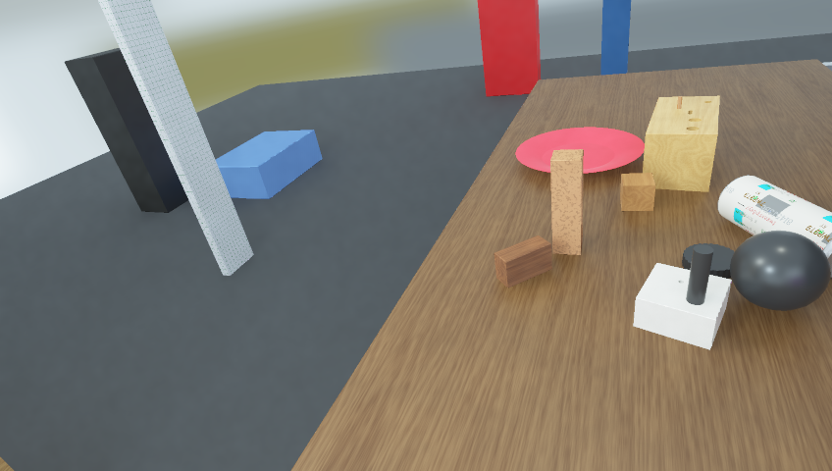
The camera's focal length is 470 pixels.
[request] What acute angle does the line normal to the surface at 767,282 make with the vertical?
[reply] 76°.
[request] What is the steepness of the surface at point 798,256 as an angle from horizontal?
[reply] 36°.
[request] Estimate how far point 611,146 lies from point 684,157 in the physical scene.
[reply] 6.8 inches.
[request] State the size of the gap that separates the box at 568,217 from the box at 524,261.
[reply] 0.8 inches.
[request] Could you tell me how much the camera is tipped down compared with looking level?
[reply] 30°.
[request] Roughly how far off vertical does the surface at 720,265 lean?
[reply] 88°.
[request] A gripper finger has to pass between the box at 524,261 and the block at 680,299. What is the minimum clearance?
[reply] 4.0 inches.
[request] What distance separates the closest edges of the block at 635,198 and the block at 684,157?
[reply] 1.1 inches.
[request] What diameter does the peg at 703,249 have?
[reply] 0.5 inches.
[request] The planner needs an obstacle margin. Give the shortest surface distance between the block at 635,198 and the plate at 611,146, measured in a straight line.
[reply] 2.2 inches.
